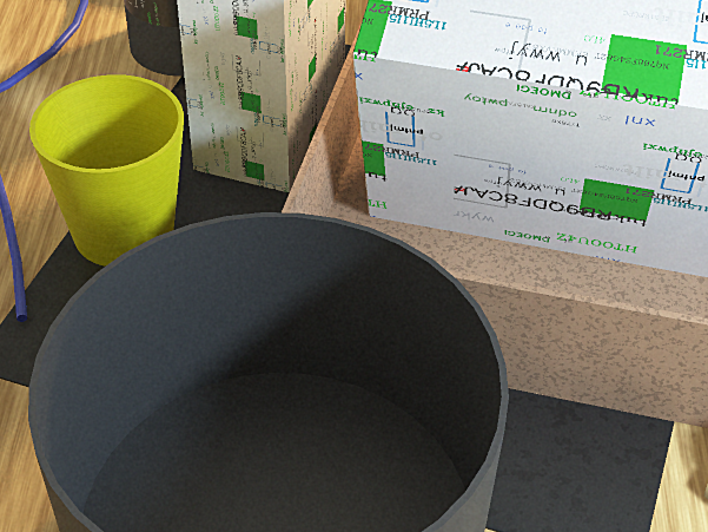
<question>Looking at this photo, what's the depth of point (x=282, y=326)?</question>
<answer>67.0 cm</answer>
<question>What distance is there between point (x=312, y=424) and the cup near (x=111, y=139)?</question>
<answer>21.7 cm</answer>
<question>What depth does the camera see the cup near (x=111, y=139) at?</question>
<answer>76.5 cm</answer>
<question>Estimate the distance from the camera to the pot near (x=270, y=415).</question>
<answer>67.5 cm</answer>
<question>For point (x=268, y=223) and point (x=343, y=189), whose distance to the camera is larger?</question>
<answer>Point (x=343, y=189)</answer>
<question>Let me know the depth of point (x=434, y=30).</question>
<answer>64.3 cm</answer>
<question>distance from camera to point (x=312, y=424)?</question>
<answer>67.2 cm</answer>
